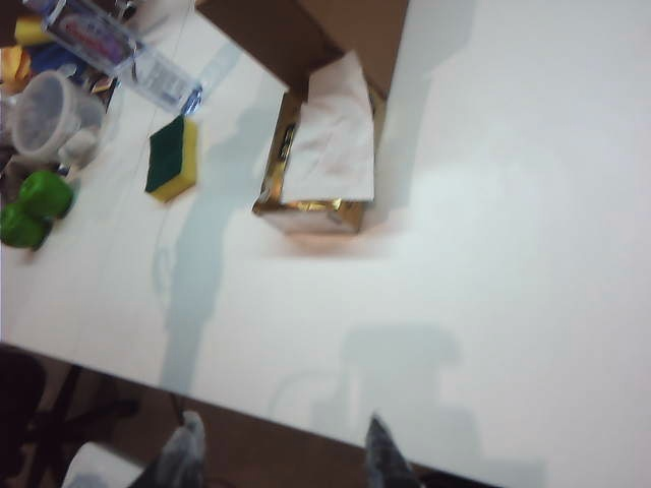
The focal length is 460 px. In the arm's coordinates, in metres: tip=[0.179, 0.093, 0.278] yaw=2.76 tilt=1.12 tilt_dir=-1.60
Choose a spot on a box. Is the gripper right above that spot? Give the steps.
Box: pixel (295, 36)
Where the gripper would land: (562, 459)
Gap right in the image ≈ -0.130 m
Gap up in the image ≈ 0.328 m
Image right, in the arm's axes = (cos(yaw), sin(yaw)) = (cos(2.76), sin(2.76)) = (-0.928, 0.372)
Image up, in the arm's axes = (-sin(yaw), cos(yaw)) = (-0.372, -0.928)
Move = gap right * image right + gap up * image up = -0.130 * (-0.928, 0.372) + 0.328 * (-0.372, -0.928) = (-0.001, -0.353) m
Goal = tip + move = (0.179, 0.093) + (-0.001, -0.353) = (0.178, -0.260) m
Distance to move = sqrt((-0.001)^2 + (-0.353)^2) = 0.353 m
Lined up (within 0.02 m)? 0.353 >= 0.02, so no
